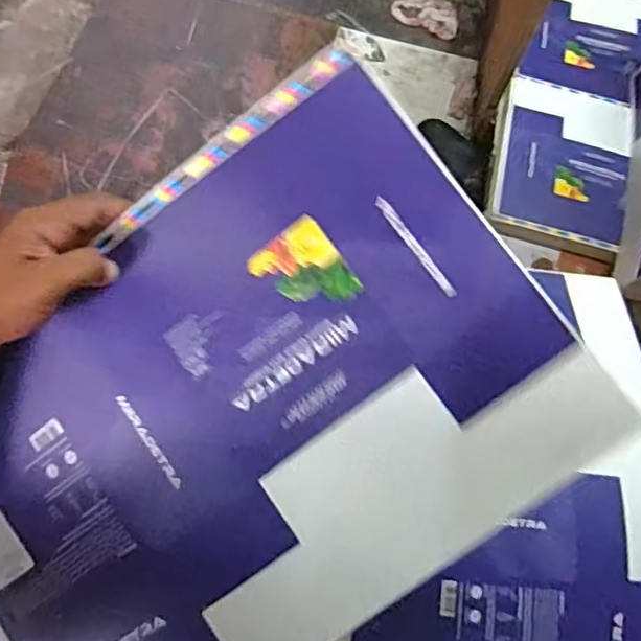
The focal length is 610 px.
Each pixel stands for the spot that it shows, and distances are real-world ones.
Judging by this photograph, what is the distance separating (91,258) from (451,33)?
44.03 inches

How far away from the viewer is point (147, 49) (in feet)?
3.762

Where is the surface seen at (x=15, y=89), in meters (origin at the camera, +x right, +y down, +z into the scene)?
(-0.586, -0.443, 1.087)

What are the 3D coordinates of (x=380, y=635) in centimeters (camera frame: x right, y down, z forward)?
(4.3, 23.5, 49.1)

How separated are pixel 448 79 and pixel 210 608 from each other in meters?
1.082

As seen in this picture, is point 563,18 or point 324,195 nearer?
point 324,195

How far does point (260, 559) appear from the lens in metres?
0.394

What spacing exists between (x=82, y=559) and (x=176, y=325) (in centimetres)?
17.1

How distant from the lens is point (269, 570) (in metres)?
0.394

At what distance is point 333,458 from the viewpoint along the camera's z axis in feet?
1.289

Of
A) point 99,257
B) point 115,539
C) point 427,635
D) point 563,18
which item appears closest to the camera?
point 99,257

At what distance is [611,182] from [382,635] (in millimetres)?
784

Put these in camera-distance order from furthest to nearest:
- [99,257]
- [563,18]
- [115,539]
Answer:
1. [563,18]
2. [115,539]
3. [99,257]

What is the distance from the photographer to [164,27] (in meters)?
1.172

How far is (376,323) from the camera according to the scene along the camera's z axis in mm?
387

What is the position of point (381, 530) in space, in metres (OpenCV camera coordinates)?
(0.035, 0.127, 0.392)

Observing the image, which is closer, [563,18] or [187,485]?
[187,485]

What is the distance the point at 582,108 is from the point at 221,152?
2.844 feet

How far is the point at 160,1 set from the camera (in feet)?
3.923

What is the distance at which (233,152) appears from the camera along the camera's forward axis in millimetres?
371

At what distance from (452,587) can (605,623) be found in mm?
130

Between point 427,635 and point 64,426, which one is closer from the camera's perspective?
point 64,426

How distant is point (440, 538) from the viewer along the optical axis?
0.388 meters
